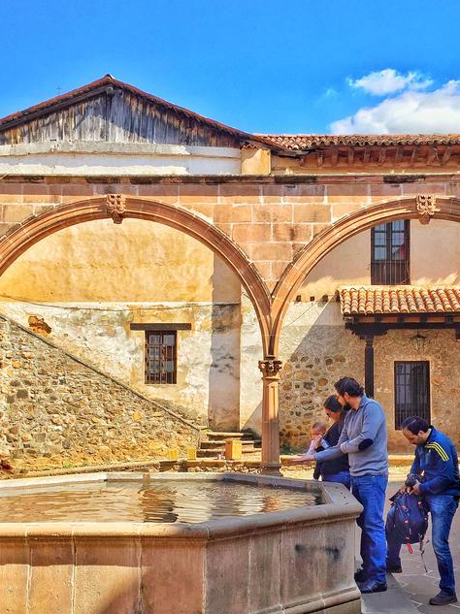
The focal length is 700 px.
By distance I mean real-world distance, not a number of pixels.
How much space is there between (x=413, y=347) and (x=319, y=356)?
89.0 inches

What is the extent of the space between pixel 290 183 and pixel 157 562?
29.1 feet

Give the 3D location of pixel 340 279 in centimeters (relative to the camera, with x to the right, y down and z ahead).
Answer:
(276, -68, 1753)

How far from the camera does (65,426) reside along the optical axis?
14759 mm

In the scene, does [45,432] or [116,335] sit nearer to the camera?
[45,432]

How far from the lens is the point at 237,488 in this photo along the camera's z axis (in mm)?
6147

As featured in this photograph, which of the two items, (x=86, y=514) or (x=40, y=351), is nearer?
(x=86, y=514)

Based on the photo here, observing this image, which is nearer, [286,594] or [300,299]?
[286,594]

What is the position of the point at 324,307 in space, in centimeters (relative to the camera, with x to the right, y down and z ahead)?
(231, 2, 1705)

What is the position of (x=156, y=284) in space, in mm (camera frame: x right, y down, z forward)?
(-1857, -562, 18018)

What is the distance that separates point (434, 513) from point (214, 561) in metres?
2.16

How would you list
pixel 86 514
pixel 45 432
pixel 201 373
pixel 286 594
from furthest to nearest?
pixel 201 373, pixel 45 432, pixel 86 514, pixel 286 594

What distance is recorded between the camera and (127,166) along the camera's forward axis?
18.1 meters

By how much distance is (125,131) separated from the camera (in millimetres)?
18318

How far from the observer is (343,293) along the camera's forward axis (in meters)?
16.9

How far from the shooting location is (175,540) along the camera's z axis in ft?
11.5

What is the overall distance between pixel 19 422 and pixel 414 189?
352 inches

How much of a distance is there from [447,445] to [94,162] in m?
14.8

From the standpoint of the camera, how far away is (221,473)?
662cm

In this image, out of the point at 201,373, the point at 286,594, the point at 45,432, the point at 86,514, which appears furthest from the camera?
the point at 201,373

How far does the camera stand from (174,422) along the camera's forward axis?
15337 mm

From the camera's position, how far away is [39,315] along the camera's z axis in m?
17.6

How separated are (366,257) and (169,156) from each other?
18.4 ft
